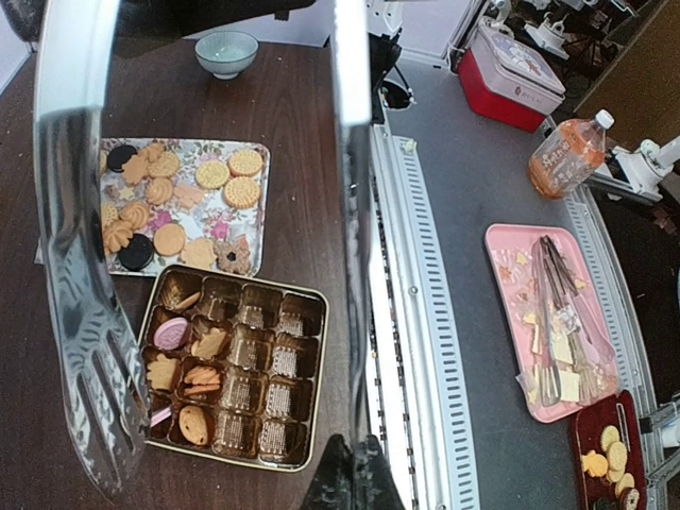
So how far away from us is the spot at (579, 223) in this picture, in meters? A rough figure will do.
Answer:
The depth is 0.62 m.
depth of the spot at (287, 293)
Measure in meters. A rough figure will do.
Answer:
Depth: 0.36 m.
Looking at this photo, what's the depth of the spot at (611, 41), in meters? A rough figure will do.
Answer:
Roughly 2.63 m.
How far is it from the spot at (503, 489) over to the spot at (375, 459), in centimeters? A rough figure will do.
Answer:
It comes to 41 cm.
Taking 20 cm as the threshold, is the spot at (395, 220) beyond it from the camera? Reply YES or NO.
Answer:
YES
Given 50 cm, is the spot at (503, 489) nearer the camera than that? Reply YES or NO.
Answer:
YES
